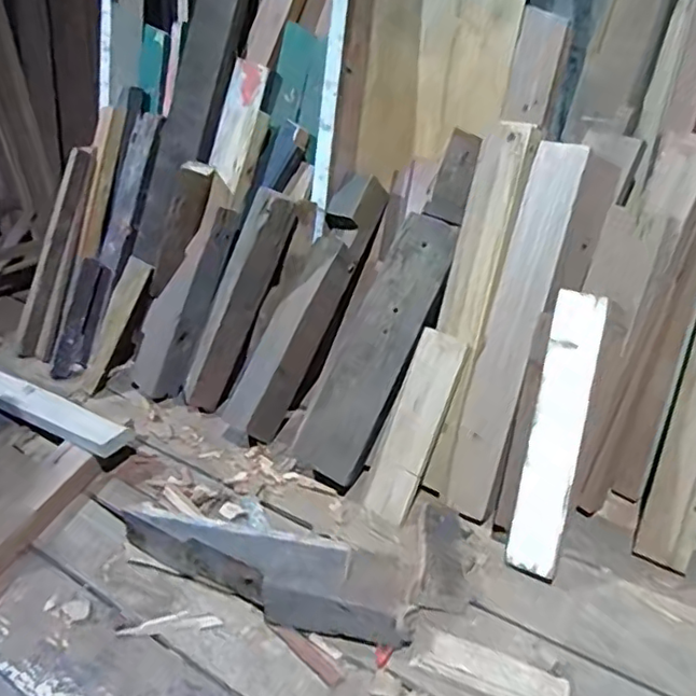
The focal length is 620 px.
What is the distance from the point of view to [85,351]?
1.740 meters

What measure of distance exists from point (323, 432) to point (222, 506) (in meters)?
0.266

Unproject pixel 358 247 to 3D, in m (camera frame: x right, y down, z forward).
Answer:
(0.022, -0.253, 1.527)

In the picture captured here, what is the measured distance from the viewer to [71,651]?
3.346ft

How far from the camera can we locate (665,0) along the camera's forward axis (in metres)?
1.174

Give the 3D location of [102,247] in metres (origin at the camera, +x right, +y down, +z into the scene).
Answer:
(-0.724, -0.298, 1.754)

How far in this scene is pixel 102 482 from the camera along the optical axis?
1.394 meters

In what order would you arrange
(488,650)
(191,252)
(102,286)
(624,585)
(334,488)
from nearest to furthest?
(488,650)
(624,585)
(334,488)
(191,252)
(102,286)

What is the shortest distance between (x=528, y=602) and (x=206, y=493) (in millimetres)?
659

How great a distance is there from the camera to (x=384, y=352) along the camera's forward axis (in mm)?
1362

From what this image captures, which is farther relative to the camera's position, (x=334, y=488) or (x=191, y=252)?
(x=191, y=252)

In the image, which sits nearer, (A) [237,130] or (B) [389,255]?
(B) [389,255]

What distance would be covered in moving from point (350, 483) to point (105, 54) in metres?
1.463

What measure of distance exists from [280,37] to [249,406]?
963 mm

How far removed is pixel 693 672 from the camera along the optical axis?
1002mm

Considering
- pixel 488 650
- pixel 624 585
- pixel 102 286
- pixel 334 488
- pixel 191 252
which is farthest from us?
pixel 102 286

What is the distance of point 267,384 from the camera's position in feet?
4.834

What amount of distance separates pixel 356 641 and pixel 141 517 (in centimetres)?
43.4

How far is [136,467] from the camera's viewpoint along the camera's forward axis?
143.8 cm

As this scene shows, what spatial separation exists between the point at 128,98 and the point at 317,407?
1.125m

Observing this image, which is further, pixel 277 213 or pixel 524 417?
pixel 277 213

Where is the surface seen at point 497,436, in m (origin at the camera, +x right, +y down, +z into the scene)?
(0.285, 0.167, 1.254)

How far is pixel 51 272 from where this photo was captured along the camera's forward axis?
1.776 m
